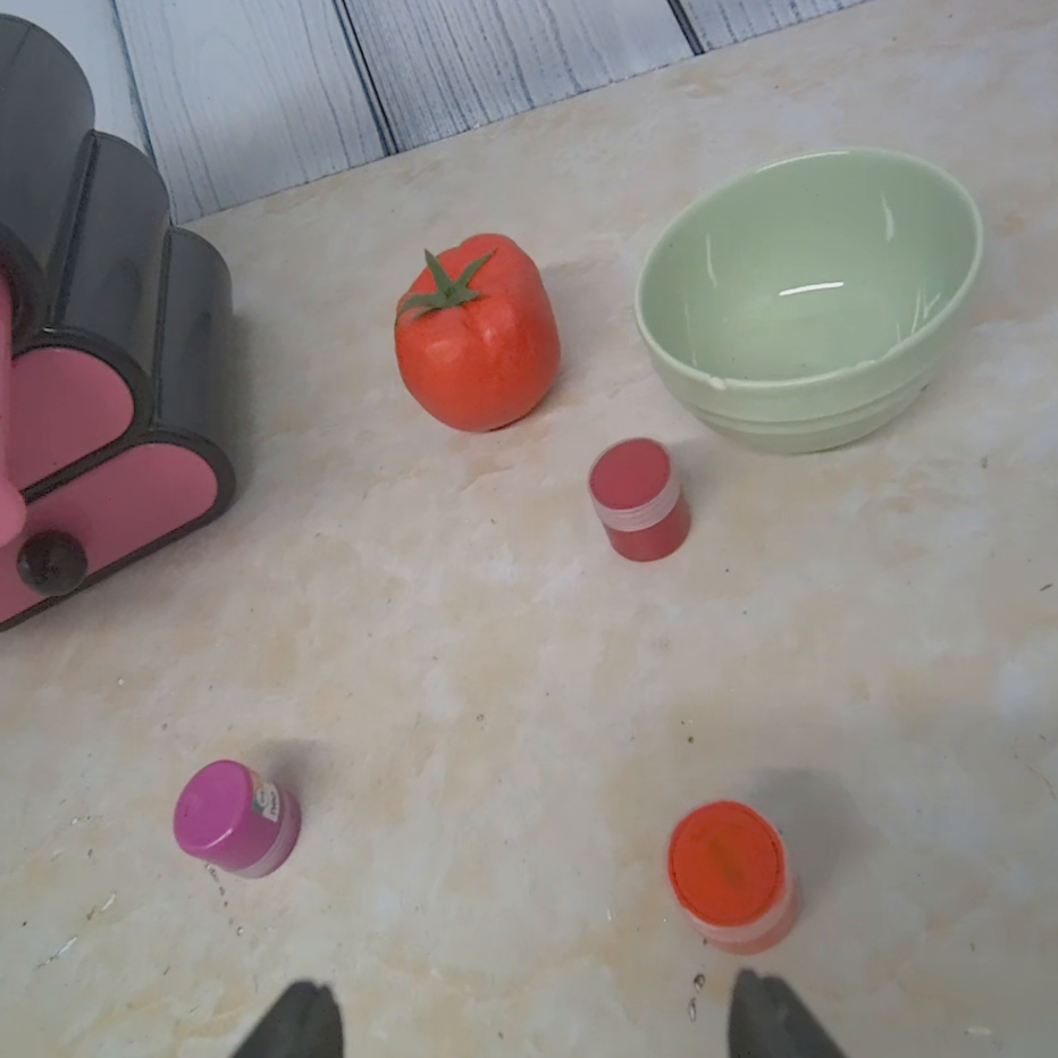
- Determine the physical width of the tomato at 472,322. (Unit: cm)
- Approximately 6.8cm.
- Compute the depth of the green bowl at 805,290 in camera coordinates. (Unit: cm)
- Approximately 30.8cm.
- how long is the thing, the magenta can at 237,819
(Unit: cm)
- Approximately 4.3cm.
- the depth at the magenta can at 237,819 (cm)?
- Approximately 26.3cm.
